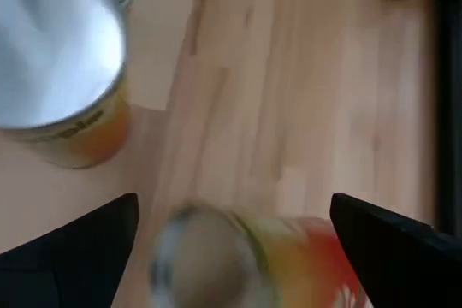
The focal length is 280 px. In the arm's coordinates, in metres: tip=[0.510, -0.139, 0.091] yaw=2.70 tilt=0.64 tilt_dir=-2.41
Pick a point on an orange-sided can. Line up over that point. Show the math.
Orange-sided can: pixel (35, 56)
Spot straight below the gripper: (192, 211)
Error right in the image ~ -0.076 m
Error up in the image ~ 0.048 m
Image right, in the arm's axes = (cos(yaw), sin(yaw)) = (cos(2.70), sin(2.70)) = (-0.904, 0.427)
Image up, in the arm's axes = (-sin(yaw), cos(yaw)) = (-0.427, -0.904)
Move = error right * image right + error up * image up = -0.076 * (-0.904, 0.427) + 0.048 * (-0.427, -0.904) = (0.048, -0.076) m
Target = tip + move = (0.510, -0.139) + (0.048, -0.076) = (0.558, -0.215) m
Distance to move = sqrt(0.048**2 + (-0.076)**2) = 0.090 m
Lined up before the move (within 0.02 m)? 0.090 >= 0.02, so no
